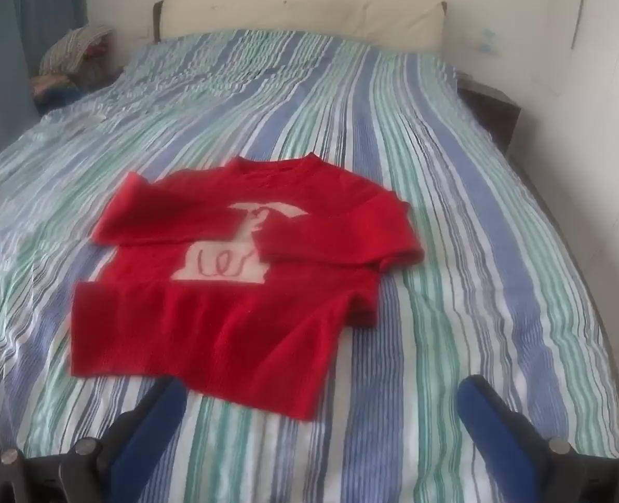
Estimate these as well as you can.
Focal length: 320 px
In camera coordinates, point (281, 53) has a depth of 130.2 cm.
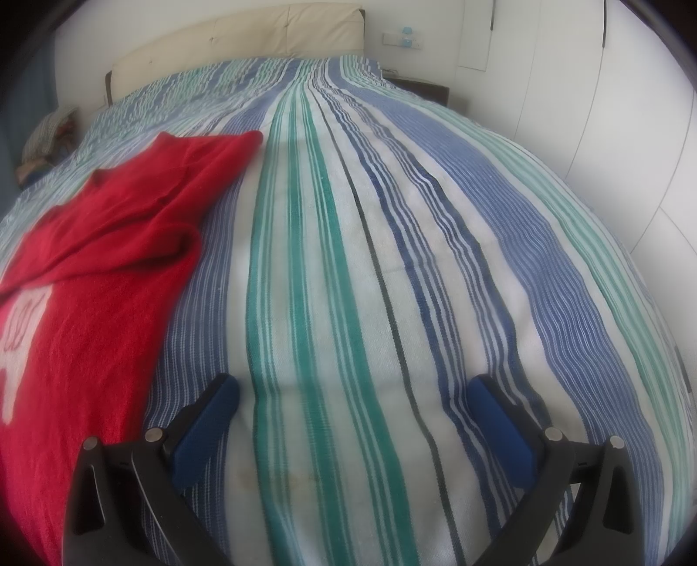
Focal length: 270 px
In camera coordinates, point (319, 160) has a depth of 19.3 cm.
